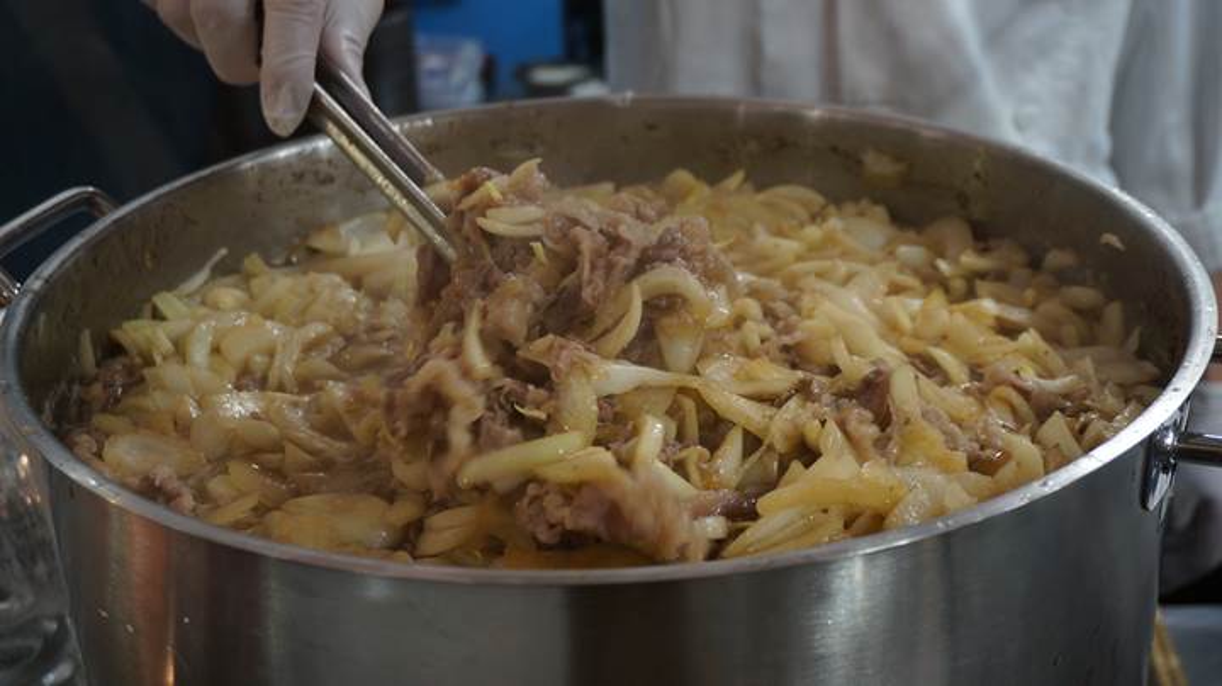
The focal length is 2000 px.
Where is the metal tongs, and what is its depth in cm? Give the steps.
Location: (379, 151)
Opposite edges: (318, 60), (454, 258)
Span in pixels = √((454 - 318)² + (258 - 60)²) = 240 px
Actual span ≈ 10.5 cm
Distance from the camera = focal length × actual span / span in pixels = 2000 × 10.5 / 240 = 87.5 cm
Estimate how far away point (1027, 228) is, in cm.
101.8
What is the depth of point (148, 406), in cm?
88.9
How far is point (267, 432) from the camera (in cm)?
83.9
